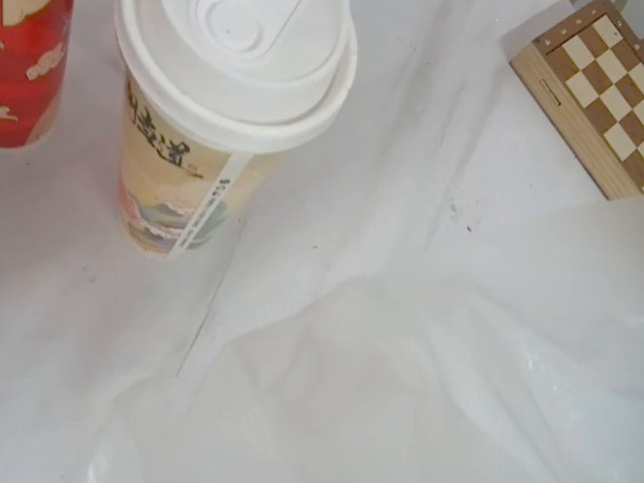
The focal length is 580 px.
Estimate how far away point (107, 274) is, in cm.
33.5
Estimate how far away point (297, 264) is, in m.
0.38
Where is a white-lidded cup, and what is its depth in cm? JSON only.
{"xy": [235, 18], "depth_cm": 19.0}
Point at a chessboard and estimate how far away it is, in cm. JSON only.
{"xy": [607, 96], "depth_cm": 49.1}
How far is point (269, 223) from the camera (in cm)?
37.9
